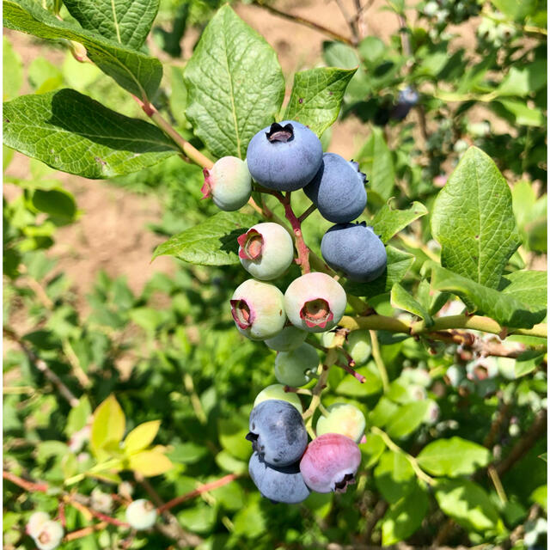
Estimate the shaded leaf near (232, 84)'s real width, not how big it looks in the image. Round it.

1 inch.

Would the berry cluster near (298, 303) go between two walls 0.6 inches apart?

No.

